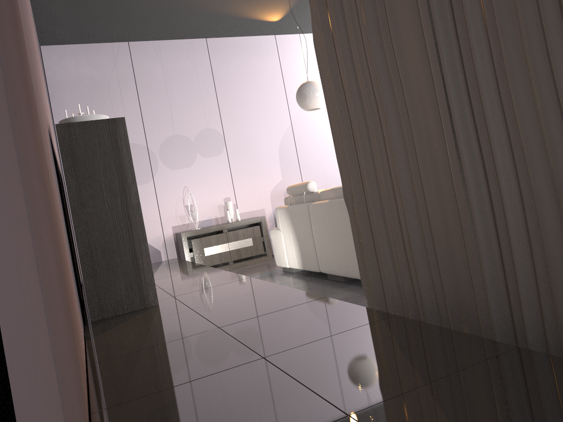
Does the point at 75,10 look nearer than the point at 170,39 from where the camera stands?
Yes

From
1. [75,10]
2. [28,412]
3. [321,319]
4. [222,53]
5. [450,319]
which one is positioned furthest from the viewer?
[222,53]

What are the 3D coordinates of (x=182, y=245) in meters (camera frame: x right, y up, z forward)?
(-1.17, -0.40, 5.82)

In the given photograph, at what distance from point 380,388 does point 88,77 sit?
224 inches

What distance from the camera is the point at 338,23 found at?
1.97 m

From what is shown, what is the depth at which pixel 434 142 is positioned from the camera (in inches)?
63.1

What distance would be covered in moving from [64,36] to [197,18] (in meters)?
1.52

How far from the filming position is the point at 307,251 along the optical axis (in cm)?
436

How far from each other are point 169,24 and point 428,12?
190 inches

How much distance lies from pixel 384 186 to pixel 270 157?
192 inches

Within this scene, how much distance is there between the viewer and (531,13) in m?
1.20

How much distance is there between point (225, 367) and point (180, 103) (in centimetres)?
521

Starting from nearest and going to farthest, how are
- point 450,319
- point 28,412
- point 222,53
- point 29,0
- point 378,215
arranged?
point 28,412 < point 450,319 < point 378,215 < point 29,0 < point 222,53

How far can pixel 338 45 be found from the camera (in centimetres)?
198

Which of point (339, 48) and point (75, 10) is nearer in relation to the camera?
point (339, 48)

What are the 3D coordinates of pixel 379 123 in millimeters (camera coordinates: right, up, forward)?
(373, 332, 1856)

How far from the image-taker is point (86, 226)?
2.65 meters

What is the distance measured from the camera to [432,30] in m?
1.51

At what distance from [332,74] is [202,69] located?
466 cm

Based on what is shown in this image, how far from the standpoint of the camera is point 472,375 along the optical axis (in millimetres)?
1130

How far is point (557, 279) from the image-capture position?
128 cm

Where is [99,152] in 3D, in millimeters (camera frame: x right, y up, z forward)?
(-999, 324, 2691)

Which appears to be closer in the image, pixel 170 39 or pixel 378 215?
pixel 378 215
